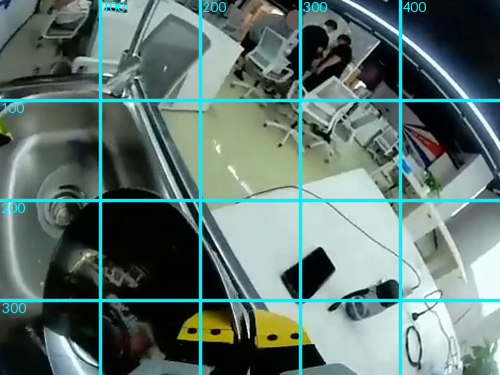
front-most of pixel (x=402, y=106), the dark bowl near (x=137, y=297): The dark bowl near (x=137, y=297)
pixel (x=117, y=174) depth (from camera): 0.4 metres
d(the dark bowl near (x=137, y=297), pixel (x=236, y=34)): 4.2 metres
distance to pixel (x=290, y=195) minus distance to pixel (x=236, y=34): -2.7 metres
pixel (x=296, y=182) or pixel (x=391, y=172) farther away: Pixel (x=391, y=172)
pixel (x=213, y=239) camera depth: 0.3 metres
